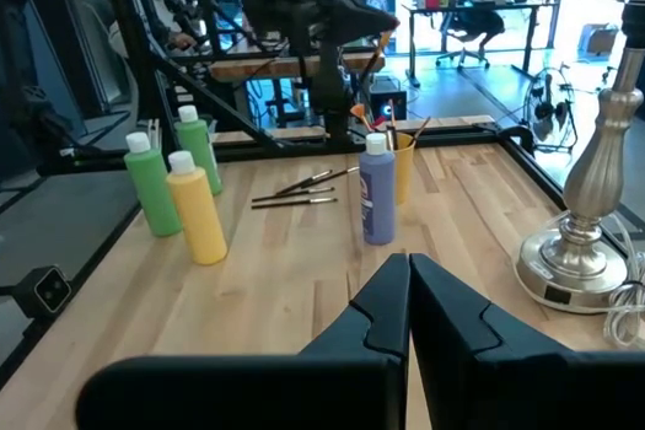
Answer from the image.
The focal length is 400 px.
> How do the yellow cup and the blue-purple bottle compare, which is closer to the camera?
the blue-purple bottle
> From this photo, how wide is the blue-purple bottle?
4.7 cm
